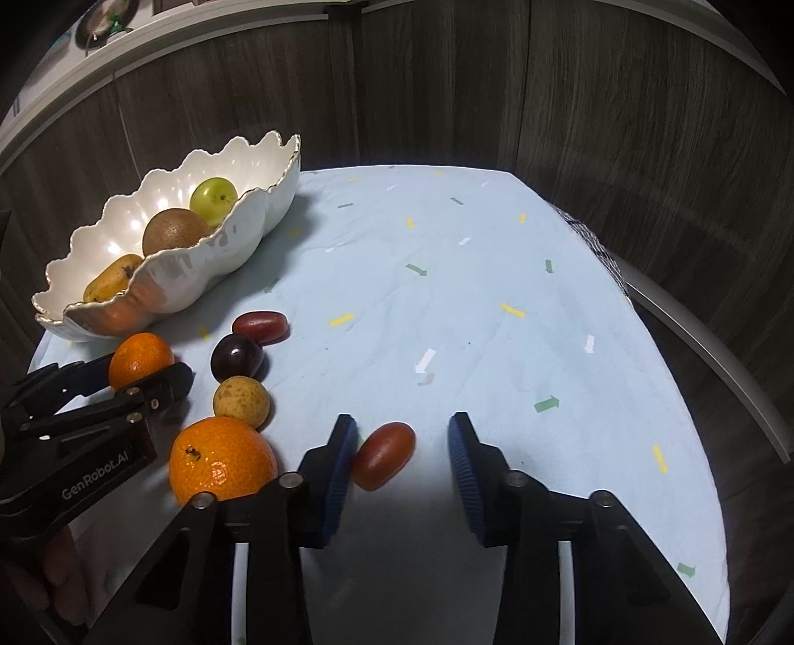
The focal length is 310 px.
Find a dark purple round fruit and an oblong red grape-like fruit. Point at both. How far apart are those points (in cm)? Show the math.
Dark purple round fruit: pixel (238, 354), depth ~ 13.1 cm
Oblong red grape-like fruit: pixel (387, 449), depth ~ 10.9 cm
Difference across the image ~ 8.0 cm
Depth difference = 13.1 - 10.9 = 2.2 cm
Total distance = sqrt(difference across the image**2 + depth difference**2) = sqrt(8.0**2 + 2.2**2) = 8.3 cm
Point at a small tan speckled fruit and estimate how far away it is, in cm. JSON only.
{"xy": [241, 397], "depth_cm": 11.6}
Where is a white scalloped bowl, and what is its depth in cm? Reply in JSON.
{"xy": [172, 278], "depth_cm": 12.7}
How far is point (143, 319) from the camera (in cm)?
13.9
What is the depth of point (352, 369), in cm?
14.8
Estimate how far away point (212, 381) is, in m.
0.14
